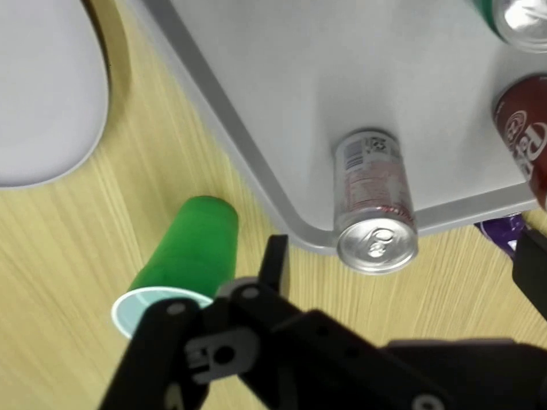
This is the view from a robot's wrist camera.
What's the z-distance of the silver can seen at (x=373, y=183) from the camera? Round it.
Roughly 11 in from the viewpoint.
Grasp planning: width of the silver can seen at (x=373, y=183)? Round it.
About 2 in across.
